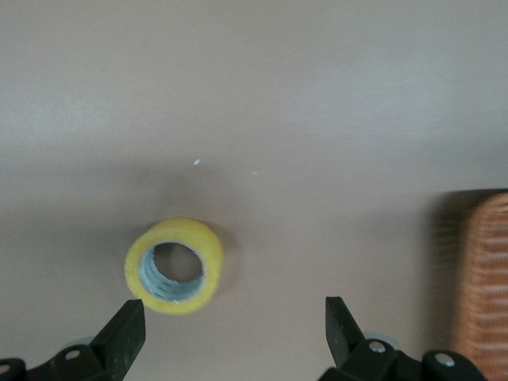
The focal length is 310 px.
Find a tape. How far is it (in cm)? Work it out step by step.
Location: (164, 295)
Endpoints: (144, 234), (210, 299)
Apparent size = √((210 - 144)² + (299 - 234)²) = 93 px
Actual size ≈ 10.8 cm
Depth = focal length × actual size / apparent size = 310 × 10.8 / 93 = 36.0 cm
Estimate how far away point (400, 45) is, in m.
0.347
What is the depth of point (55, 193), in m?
0.384
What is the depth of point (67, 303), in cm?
41.0
